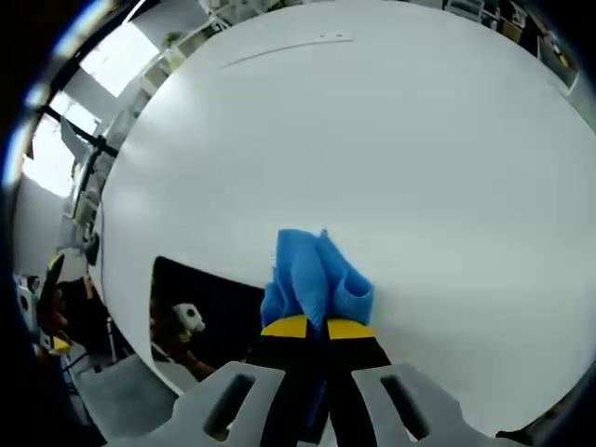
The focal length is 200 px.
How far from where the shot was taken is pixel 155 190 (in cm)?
22.8

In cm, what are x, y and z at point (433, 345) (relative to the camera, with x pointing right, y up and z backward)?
(9.3, -8.7, -10.5)

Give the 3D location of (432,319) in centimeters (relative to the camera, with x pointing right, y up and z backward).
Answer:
(9.0, -6.7, -11.0)

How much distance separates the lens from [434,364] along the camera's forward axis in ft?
0.327

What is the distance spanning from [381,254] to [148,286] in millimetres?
272

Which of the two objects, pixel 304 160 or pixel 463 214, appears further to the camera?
pixel 304 160

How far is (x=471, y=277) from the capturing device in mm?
108

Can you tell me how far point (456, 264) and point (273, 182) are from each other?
0.166 metres

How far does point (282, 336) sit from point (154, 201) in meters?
0.271

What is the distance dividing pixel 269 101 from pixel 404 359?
11.67 inches

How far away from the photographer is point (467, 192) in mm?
124

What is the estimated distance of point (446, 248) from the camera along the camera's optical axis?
0.394ft

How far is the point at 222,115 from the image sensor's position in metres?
0.226

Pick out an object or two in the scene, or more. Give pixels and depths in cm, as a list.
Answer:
- dark panel (209, 303): 15.3 cm

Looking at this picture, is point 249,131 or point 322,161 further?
point 249,131

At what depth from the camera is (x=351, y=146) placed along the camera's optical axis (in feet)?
0.522

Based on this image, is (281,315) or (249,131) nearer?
(281,315)

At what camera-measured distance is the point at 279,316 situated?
121 millimetres
